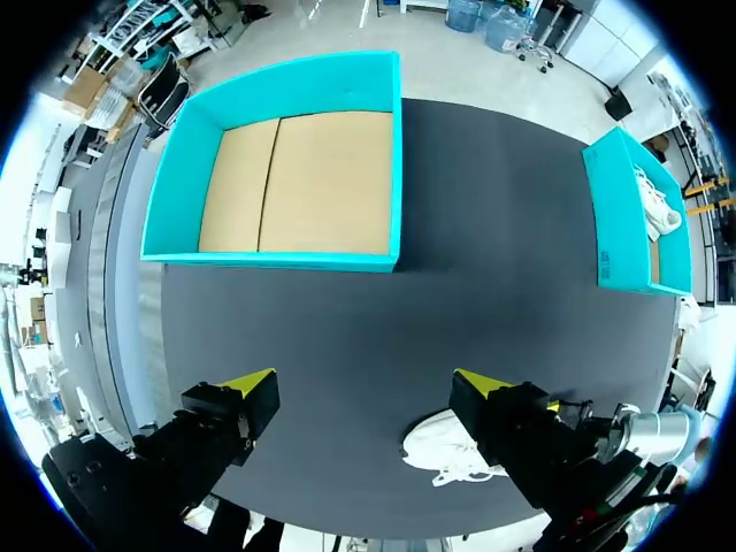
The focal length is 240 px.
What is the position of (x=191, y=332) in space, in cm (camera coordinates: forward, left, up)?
(38.7, 34.9, -10.2)

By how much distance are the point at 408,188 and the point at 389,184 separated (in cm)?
3.0

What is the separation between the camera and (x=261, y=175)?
368 millimetres

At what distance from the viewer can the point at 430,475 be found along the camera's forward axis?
339mm

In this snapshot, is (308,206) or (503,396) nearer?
(503,396)

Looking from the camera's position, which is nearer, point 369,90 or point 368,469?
point 369,90

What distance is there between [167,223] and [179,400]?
1.328 feet

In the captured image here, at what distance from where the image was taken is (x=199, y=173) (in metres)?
0.349

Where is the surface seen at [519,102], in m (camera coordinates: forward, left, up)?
(0.323, -0.316, 0.369)

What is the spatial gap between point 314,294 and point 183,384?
1.283 ft

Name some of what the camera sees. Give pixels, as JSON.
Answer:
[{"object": "teal shoebox", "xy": [616, 224]}]

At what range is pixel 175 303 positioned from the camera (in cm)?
39.2

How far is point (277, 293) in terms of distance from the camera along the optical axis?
368 millimetres

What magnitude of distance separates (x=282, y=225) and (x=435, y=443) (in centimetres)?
40.8

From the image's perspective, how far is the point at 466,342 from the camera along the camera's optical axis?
0.340 m

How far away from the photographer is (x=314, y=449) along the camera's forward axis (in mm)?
361

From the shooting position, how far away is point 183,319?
0.389m
